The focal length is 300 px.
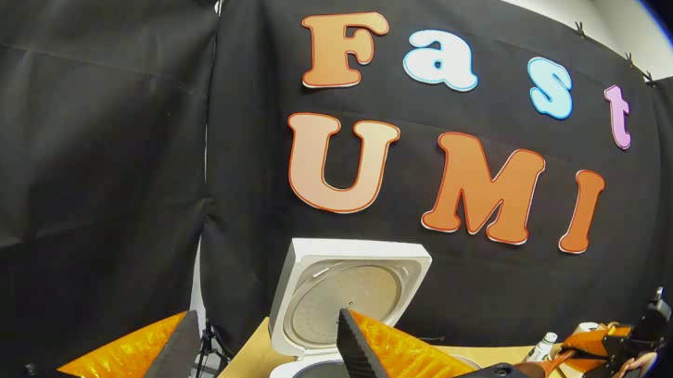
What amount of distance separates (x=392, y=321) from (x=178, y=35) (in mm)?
984

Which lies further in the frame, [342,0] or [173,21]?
[342,0]

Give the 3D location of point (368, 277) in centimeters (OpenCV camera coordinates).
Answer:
(4.9, 14.1, 40.3)

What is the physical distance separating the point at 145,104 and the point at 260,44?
510mm

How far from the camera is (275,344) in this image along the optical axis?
40.3 centimetres

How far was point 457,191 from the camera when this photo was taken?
0.777 meters

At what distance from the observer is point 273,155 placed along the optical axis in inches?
36.74

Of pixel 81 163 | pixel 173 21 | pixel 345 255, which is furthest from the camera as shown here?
pixel 173 21

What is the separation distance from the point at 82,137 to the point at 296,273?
0.513 metres

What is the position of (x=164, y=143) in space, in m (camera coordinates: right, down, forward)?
(-0.462, -0.147, 0.700)

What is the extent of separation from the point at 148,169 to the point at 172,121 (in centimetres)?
18.2

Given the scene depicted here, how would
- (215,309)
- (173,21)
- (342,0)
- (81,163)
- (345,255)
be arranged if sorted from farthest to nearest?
(215,309), (342,0), (173,21), (81,163), (345,255)

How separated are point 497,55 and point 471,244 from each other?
0.640 metres

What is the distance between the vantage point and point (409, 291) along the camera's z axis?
1.448 ft

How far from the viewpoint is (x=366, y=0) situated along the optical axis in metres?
0.788

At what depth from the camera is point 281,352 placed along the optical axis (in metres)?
0.417

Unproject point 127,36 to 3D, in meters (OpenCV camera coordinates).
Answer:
(-0.469, -0.428, 0.486)

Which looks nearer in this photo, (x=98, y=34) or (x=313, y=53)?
(x=98, y=34)

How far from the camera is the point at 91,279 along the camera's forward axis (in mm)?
454

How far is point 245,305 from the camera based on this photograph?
991 mm

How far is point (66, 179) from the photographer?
1.274 feet

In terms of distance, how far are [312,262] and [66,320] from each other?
567mm
